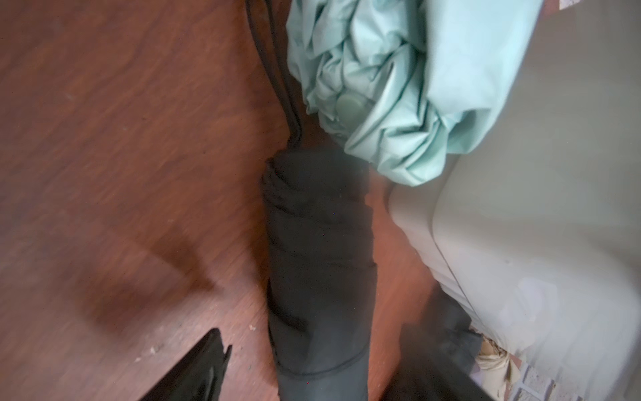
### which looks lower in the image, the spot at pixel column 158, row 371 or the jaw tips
The spot at pixel column 158, row 371.

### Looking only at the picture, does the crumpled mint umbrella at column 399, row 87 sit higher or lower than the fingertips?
Higher.

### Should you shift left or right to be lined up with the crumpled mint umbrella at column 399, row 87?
Right.

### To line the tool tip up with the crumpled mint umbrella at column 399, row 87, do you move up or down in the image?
Up.

